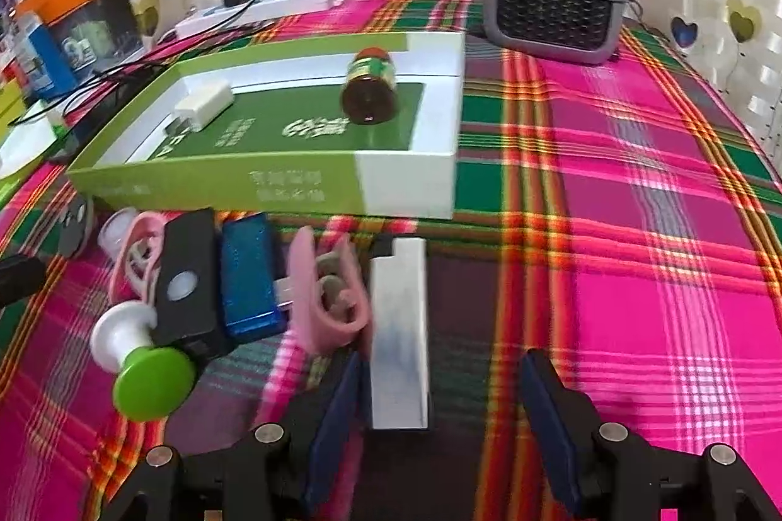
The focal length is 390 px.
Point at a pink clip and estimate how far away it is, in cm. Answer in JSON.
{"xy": [322, 331], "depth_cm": 11.4}
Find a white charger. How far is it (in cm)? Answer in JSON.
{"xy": [213, 97], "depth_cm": 22.1}
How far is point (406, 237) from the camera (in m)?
0.161
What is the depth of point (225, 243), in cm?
14.1
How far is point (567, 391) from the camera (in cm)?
9.1
